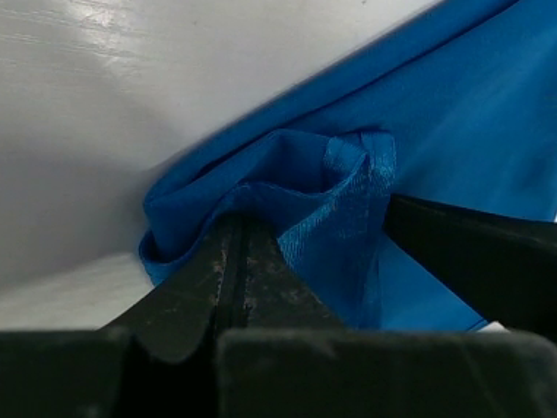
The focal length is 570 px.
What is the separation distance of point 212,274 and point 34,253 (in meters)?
0.05

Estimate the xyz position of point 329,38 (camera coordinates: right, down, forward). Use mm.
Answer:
(12, -41, 135)

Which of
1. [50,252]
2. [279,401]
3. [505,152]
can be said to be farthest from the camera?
[505,152]

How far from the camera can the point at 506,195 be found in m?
0.24

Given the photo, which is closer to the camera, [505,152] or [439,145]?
[439,145]

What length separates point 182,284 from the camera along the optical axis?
96 millimetres

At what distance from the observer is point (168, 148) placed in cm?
12.8

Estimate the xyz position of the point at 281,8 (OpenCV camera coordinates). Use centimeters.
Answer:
(0.1, -4.3, 12.0)

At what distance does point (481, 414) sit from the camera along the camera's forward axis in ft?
0.10

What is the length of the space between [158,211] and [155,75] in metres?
0.03

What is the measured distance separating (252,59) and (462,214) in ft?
0.27

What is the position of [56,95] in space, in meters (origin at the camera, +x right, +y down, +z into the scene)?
(-0.041, -0.021, 0.103)

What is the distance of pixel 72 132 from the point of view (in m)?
0.11

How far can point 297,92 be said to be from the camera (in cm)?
13.9

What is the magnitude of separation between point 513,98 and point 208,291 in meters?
0.15

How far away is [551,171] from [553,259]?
108 millimetres

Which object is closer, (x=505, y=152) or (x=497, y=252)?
(x=497, y=252)

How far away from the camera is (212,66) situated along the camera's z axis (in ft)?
0.39

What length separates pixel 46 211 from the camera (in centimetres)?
11.8

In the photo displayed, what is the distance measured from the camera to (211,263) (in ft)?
0.35

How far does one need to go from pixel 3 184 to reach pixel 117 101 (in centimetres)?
2.7

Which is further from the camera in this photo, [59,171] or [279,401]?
[59,171]

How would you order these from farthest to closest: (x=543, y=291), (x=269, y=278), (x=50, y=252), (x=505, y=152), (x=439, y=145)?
(x=505, y=152) → (x=439, y=145) → (x=543, y=291) → (x=50, y=252) → (x=269, y=278)
